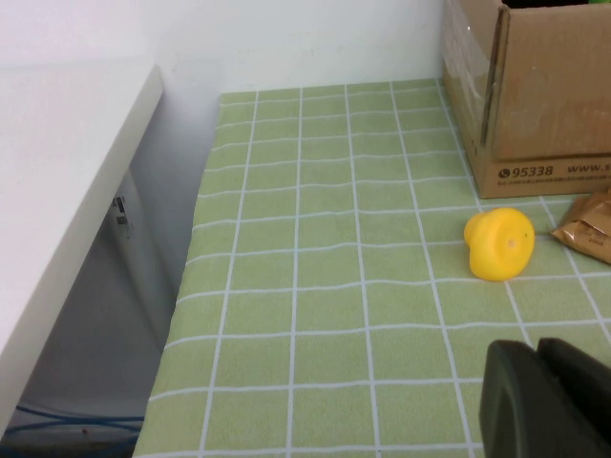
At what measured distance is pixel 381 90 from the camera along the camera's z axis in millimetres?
682

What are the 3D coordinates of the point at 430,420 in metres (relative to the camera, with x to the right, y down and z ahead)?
(0.076, 0.106, 0.345)

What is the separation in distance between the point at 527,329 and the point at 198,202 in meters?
0.30

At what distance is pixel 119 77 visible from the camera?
2.131 feet

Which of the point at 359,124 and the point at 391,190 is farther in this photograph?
the point at 359,124

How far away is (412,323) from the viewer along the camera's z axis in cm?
40.2

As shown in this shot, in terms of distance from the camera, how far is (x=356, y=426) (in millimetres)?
345

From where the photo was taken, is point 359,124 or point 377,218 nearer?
point 377,218

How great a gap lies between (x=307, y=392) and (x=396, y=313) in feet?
0.29

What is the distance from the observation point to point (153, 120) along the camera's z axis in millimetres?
729

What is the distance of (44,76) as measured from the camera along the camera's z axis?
2.170ft

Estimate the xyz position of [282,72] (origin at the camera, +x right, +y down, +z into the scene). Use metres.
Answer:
(-0.024, -0.200, 0.687)

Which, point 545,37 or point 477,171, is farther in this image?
point 477,171

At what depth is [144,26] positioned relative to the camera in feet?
2.15

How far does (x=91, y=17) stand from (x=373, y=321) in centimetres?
48.3

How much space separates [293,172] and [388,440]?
29.6 centimetres

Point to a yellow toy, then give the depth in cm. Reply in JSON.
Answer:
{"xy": [499, 244], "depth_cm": 41.4}

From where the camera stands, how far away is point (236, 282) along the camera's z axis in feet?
1.47
